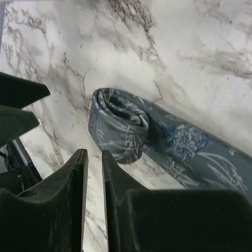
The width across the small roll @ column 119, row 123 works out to 5.5 centimeters.
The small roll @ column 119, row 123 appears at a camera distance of 15.7 centimeters.
